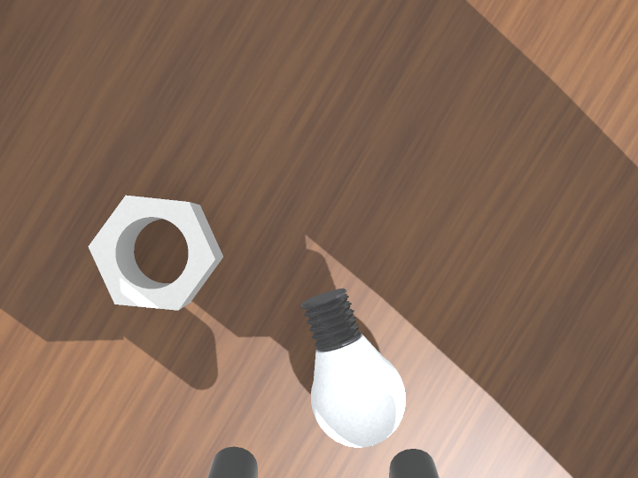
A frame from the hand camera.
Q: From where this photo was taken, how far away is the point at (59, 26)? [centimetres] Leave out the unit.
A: 13
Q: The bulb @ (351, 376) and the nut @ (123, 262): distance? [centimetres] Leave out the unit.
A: 6
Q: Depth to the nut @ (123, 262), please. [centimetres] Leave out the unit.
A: 13
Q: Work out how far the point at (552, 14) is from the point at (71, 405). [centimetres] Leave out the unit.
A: 16
